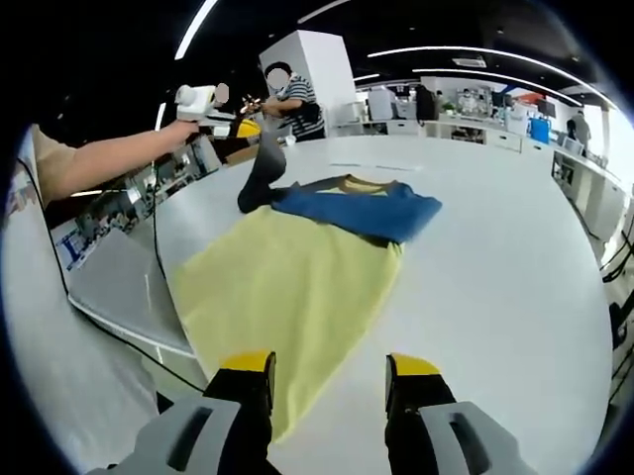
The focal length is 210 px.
(1) Looking at this photo, is pixel (219, 360) or pixel (416, 240) farther from where the picture was taken?
Solution: Pixel (416, 240).
(2) Find which of pixel (367, 360) and pixel (169, 317) lies farther from the camera.
Solution: I think pixel (169, 317).
(3) How far does pixel (169, 317) sit from pixel (344, 95)? Report lengths in millimetres.
Solution: I'd say 3490 millimeters.
(4) please estimate depth for pixel (344, 95)
Report lengths in millimetres.
Solution: That's 2544 millimeters.
(5) Pixel (355, 403) from pixel (416, 240), distance? Report lengths in millimetres.
Solution: About 200 millimeters, straight-line.
(6) Given 400 millimeters, is pixel (353, 138) nearer the camera than that?
Solution: no
(7) Depth of pixel (355, 403) from the viewer? Report lengths in millimetres.
Solution: About 120 millimeters from the camera.
